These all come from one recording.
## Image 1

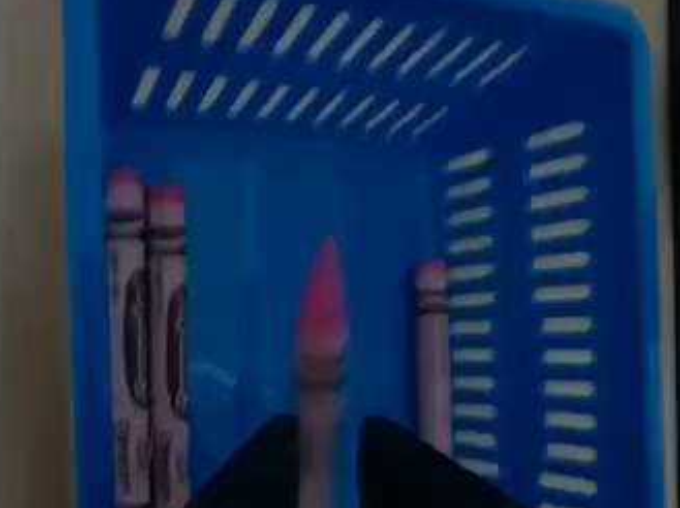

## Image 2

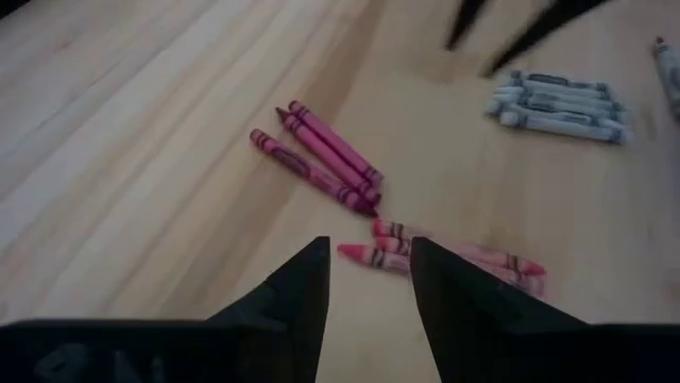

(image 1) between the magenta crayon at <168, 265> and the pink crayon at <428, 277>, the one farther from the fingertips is the pink crayon.
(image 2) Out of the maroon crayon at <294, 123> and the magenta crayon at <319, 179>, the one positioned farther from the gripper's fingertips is the maroon crayon.
